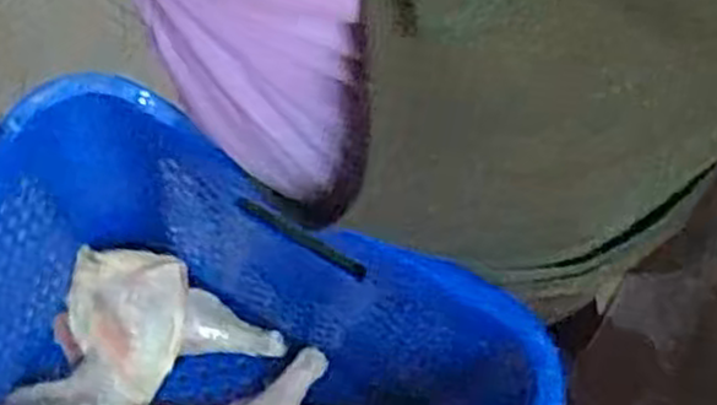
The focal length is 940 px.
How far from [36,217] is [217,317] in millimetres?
223

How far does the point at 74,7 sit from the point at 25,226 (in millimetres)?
1182

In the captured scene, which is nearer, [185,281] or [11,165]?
[11,165]

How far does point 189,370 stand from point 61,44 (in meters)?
1.072

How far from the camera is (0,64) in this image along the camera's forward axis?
163.9 cm

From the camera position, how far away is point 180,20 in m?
0.406

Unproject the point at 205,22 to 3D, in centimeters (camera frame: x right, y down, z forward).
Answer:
(-6.4, -7.5, 38.6)

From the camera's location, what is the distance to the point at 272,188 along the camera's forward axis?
47.5 centimetres

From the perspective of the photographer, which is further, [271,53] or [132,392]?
[132,392]

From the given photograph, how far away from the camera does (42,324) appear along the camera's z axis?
2.440ft

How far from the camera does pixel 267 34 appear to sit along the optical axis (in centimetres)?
35.6

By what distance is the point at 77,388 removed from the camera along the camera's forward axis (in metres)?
0.748

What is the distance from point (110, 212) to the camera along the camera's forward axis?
700mm

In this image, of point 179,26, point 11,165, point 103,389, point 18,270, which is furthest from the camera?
point 103,389

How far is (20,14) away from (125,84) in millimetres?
1210

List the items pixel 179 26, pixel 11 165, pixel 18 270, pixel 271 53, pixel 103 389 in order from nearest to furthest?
pixel 271 53 < pixel 179 26 < pixel 11 165 < pixel 18 270 < pixel 103 389

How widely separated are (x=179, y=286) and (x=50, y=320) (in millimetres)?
109

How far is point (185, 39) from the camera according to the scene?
0.420 meters

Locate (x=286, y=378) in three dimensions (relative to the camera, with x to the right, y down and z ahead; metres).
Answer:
(-0.061, 0.148, 0.787)

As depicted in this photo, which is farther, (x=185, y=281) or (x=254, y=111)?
(x=185, y=281)

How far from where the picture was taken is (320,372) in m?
0.788

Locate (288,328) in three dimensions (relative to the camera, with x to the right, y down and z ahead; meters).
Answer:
(-0.060, 0.107, 0.797)

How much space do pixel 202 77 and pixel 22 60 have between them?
4.418 feet
